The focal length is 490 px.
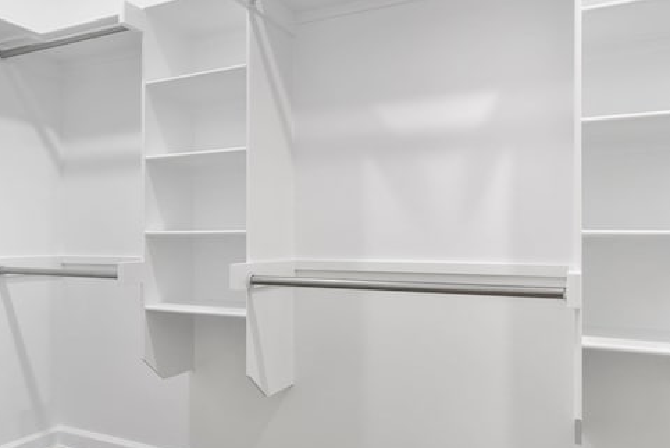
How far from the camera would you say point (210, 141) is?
7.69 ft

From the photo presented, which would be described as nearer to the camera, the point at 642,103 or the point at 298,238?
the point at 642,103

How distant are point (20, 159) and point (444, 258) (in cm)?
227

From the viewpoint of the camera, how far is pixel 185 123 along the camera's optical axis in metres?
2.35

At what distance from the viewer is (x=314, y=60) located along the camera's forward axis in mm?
2088

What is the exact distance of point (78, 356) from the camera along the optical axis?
2757 millimetres

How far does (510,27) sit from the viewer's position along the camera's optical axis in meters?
1.73

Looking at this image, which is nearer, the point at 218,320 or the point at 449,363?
the point at 449,363

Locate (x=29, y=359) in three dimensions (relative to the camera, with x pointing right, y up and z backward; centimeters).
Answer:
(-162, -72, -273)

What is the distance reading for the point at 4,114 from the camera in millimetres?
2608

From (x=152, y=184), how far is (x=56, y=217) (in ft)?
3.26

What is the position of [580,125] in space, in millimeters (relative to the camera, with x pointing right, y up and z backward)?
(692, 276, -1328)

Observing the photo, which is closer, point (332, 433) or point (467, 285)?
point (467, 285)

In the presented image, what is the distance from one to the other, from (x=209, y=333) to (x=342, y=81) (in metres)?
1.30

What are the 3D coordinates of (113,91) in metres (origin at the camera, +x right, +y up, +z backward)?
(-1.16, 0.70, -2.66)

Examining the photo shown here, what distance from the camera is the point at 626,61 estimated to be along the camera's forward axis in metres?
1.54

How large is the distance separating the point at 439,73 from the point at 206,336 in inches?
61.7

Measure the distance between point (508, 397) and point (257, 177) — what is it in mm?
1231

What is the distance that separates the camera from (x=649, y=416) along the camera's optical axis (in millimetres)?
1545

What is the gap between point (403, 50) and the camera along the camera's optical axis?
1917mm

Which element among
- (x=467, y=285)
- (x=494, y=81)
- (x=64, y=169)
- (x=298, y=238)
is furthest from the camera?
(x=64, y=169)

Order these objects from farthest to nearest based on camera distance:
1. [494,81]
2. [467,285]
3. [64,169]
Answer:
[64,169], [494,81], [467,285]

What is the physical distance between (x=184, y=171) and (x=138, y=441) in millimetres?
1387
